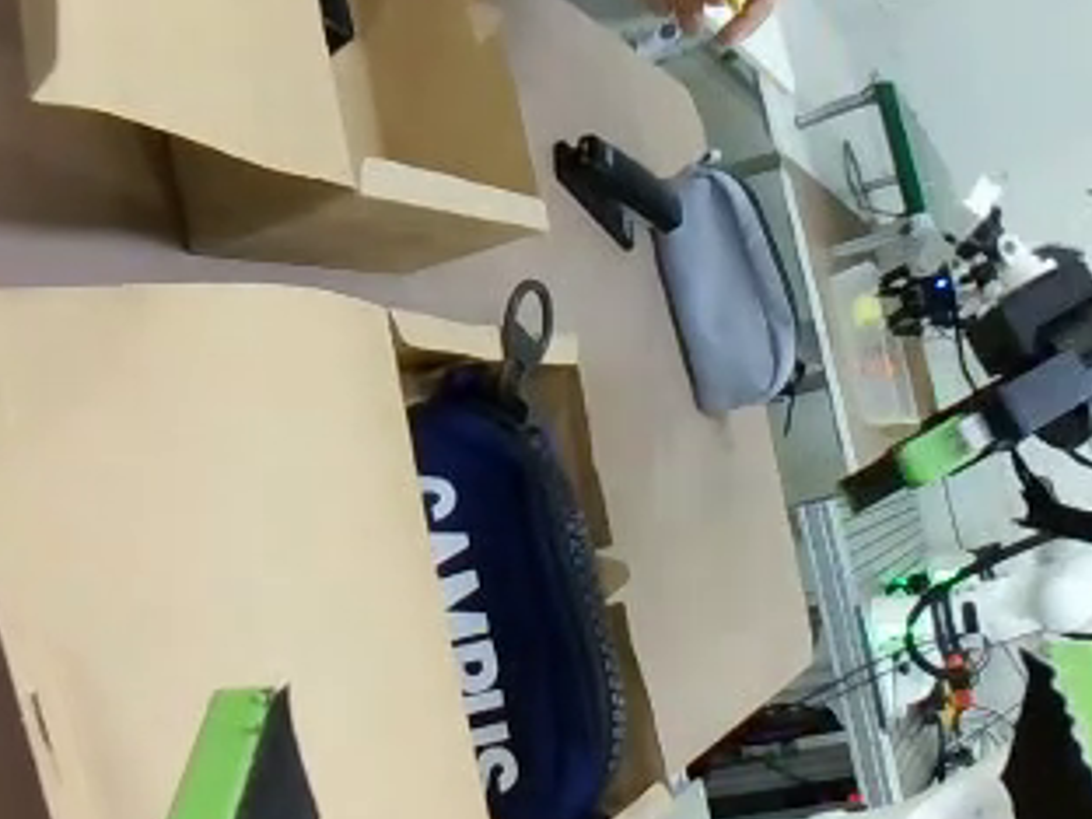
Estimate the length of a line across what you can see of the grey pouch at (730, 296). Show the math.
Actual size ≈ 22.2 cm
Opposite edges: (698, 165), (757, 403)
Apparent size = √((757 - 698)² + (403 - 165)²) = 245 px
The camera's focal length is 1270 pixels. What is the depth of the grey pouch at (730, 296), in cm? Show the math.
Depth = focal length · actual size / apparent size = 1270 · 22.2 / 245 = 115.1 cm
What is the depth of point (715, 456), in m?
1.074
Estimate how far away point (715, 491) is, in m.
1.051
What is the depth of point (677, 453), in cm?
98.7
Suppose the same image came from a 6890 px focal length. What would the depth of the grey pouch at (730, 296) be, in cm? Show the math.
Depth = focal length · actual size / apparent size = 6890 · 22.2 / 245 = 624.3 cm
